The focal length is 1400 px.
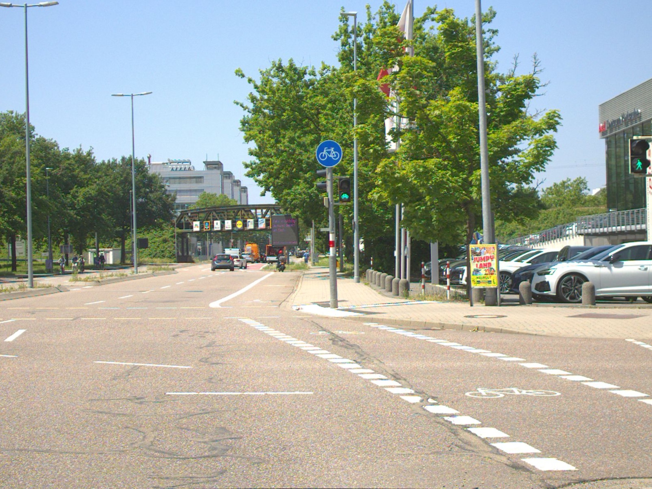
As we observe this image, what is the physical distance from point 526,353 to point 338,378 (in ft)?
13.1

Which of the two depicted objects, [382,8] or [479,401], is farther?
[382,8]

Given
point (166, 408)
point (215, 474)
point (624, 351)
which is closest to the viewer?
point (215, 474)

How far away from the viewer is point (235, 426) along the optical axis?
11078 millimetres

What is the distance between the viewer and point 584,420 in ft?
37.5

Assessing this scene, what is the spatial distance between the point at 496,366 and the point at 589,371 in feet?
3.73

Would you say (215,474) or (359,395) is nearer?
(215,474)

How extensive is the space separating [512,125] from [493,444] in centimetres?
2253

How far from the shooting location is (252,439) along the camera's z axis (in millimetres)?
10379

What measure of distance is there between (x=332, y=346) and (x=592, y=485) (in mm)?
10612

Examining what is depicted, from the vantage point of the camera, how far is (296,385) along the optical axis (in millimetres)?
14079

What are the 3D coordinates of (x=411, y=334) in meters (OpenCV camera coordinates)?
(1.33, 1.39, 21.83)

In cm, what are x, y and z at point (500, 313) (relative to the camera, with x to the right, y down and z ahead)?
(324, 127, 2596)

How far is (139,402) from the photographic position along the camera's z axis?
12.7 m

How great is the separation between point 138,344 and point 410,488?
12.1 m

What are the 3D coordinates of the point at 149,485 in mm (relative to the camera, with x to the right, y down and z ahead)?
(-1067, 1448, 8442)

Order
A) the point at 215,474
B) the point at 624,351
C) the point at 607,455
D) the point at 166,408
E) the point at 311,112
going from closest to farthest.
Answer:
the point at 215,474
the point at 607,455
the point at 166,408
the point at 624,351
the point at 311,112

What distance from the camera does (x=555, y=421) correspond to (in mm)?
11280

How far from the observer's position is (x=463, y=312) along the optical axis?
26.1 m

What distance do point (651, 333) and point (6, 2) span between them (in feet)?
110

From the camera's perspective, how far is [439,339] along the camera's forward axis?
2065 cm

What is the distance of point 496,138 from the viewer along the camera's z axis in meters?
28.5
